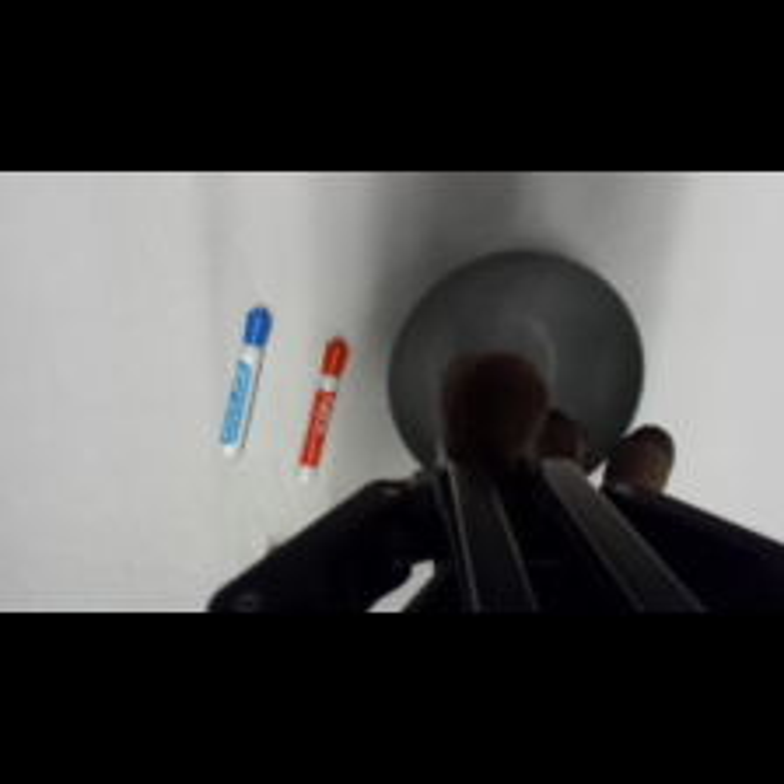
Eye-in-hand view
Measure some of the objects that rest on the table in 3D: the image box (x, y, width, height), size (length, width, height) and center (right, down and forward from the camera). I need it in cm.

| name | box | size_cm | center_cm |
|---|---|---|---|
| red marker | [298, 340, 52, 143] | [12.2, 1.9, 1.6] | [-5.7, 1.7, 35.2] |
| blue marker | [220, 308, 53, 150] | [12.4, 2.2, 1.5] | [-12.0, -0.6, 34.8] |

